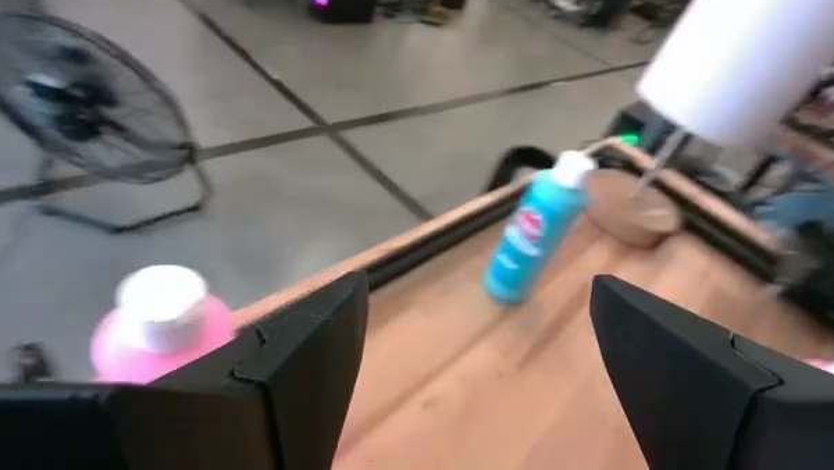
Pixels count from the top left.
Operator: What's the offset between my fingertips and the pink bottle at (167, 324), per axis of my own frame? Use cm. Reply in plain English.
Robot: To get to the pink bottle at (167, 324): 11.4 centimetres to the left, 3.7 centimetres down and 4.6 centimetres forward.
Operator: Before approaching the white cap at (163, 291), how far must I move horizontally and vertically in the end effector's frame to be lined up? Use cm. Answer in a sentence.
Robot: The in-plane displacement from the gripper axis to the white cap at (163, 291) amounts to 11.8 centimetres to the left and 2.7 centimetres down.
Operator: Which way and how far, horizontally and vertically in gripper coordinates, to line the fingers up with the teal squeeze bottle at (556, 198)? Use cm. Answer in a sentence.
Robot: In gripper coordinates, pointing the fingers straight at the teal squeeze bottle at (556, 198) calls for a shift of 8.2 centimetres to the right and 5.4 centimetres down.
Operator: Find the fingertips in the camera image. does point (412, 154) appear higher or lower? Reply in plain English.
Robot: Point (412, 154) is higher in the camera image.
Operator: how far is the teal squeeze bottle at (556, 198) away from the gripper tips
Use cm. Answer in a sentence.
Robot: The gap is 28.5 centimetres.
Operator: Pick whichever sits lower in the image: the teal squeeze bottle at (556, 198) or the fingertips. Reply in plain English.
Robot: The fingertips are lower in the image.
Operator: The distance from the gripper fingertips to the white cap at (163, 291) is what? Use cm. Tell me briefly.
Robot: About 13.3 centimetres.
